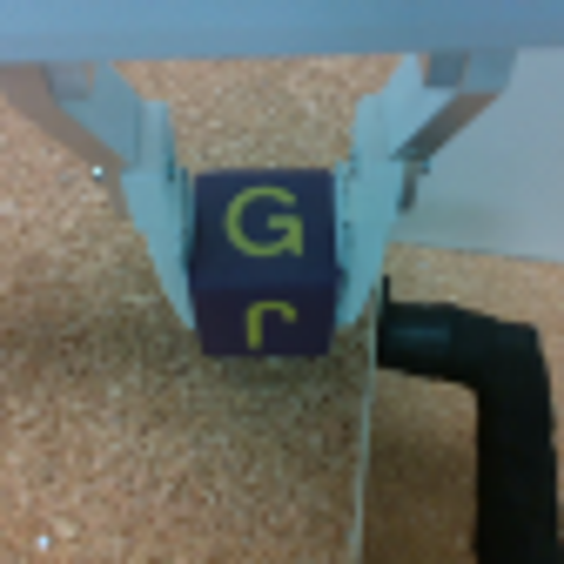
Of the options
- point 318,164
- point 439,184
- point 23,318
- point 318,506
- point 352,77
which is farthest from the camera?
point 439,184

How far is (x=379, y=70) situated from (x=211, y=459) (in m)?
0.17

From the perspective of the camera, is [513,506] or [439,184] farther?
[439,184]

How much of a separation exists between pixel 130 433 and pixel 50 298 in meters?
0.05

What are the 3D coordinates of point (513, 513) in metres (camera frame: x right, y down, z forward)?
(0.082, 0.084, 0.259)

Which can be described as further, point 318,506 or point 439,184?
point 439,184

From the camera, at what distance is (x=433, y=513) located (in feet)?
1.39

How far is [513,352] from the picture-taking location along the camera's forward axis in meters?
0.29

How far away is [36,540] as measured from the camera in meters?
0.18

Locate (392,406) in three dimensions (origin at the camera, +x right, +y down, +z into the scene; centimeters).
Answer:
(6.7, 7.9, 45.5)

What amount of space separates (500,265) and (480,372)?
0.823 feet

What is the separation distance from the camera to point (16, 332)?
0.22 meters

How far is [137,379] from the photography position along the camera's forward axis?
0.21 meters

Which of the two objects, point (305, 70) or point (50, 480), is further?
point (305, 70)

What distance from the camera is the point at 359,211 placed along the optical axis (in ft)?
0.52

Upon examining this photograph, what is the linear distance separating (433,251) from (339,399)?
336 millimetres

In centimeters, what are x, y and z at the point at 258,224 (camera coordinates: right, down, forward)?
(-0.7, -1.4, 17.1)

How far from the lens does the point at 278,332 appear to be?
0.18m

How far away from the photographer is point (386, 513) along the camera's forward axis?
16.69 inches

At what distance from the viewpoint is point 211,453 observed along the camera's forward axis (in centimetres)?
19.6

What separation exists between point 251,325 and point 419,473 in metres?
0.29

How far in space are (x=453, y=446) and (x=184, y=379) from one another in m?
0.28

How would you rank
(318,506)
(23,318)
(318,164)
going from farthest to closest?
1. (318,164)
2. (23,318)
3. (318,506)
